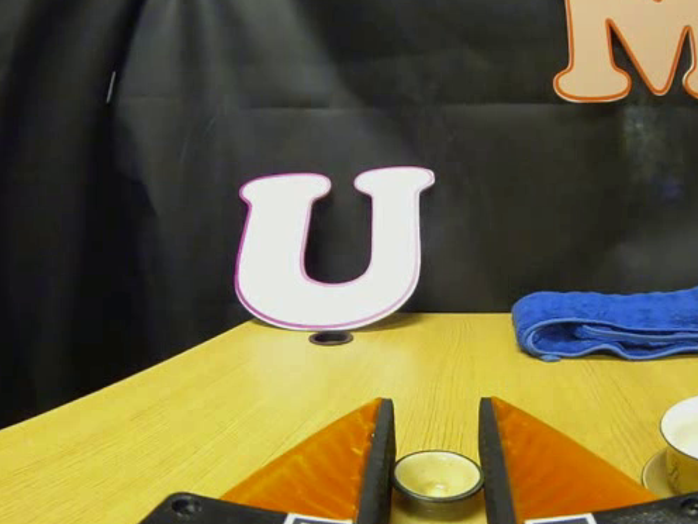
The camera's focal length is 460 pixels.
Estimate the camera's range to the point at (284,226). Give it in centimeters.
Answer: Roughly 71.0cm from the viewpoint.
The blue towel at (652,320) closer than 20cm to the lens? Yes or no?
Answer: no
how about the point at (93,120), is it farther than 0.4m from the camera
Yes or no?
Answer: yes
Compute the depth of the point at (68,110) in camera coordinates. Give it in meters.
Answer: 0.572m, roughly.
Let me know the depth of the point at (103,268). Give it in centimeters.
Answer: The depth is 66.3cm.
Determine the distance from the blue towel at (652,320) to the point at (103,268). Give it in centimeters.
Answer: Around 79.6cm.
